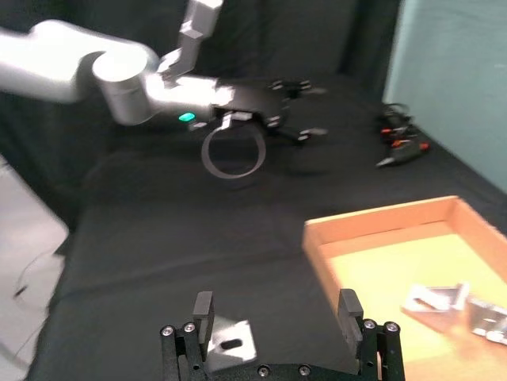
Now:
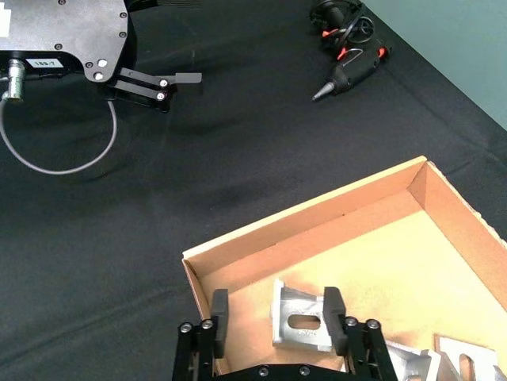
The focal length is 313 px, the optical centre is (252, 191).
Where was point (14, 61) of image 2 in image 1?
[230, 112]
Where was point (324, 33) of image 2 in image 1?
[385, 130]
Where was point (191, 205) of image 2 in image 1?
[299, 211]
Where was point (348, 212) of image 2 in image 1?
[403, 227]
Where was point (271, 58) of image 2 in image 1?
[348, 142]
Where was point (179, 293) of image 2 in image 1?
[294, 253]
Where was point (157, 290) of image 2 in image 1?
[279, 250]
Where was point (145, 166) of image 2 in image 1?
[268, 187]
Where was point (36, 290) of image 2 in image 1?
[203, 239]
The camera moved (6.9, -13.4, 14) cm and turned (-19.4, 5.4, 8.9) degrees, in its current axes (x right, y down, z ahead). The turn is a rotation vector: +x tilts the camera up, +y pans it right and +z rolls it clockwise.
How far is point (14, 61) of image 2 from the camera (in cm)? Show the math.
Same point in image 1: (230, 112)
Lens distortion: small
Without the rotation = (230, 112) rotated by (19.4, -5.4, -8.9) degrees = (170, -10)
Disparity in x = 170 - 14 = 156 px
Pixels from centre = 170 - 252 = -82 px
Depth = (focal length × move right - pixels from centre × move ahead) / disparity = (313 × 6.9 - (-82) × 14) / 156 = (2159.7 - (-1148)) / 156 = 3307.7 / 156 = 21.2 cm
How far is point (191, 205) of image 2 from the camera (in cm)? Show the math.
Same point in image 1: (299, 211)
Lens distortion: small
Without the rotation = (299, 211) rotated by (19.4, -5.4, -8.9) degrees = (264, 98)
Disparity in y = 98 - 205 = -107 px
Pixels from centre = 98 - 191 = -93 px
Depth = (focal length × move down - pixels from centre × move ahead) / disparity = (313 × (-13.4) - (-93) × 14) / (-107) = (-4194.2 - (-1302)) / (-107) = -2892.2 / (-107) = 27.0 cm
